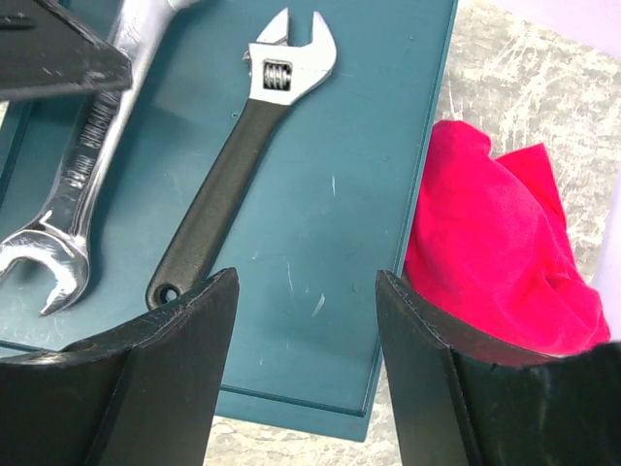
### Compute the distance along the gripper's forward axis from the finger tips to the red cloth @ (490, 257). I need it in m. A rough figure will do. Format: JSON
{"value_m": 0.11}

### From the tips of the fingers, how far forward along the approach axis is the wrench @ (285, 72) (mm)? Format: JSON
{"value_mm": 125}

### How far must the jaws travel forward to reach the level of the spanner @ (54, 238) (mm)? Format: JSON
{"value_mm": 36}

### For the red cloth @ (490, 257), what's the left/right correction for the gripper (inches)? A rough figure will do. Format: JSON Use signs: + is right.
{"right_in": 6}

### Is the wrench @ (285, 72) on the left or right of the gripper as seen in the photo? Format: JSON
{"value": "left"}

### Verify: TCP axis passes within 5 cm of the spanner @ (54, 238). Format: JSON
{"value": false}

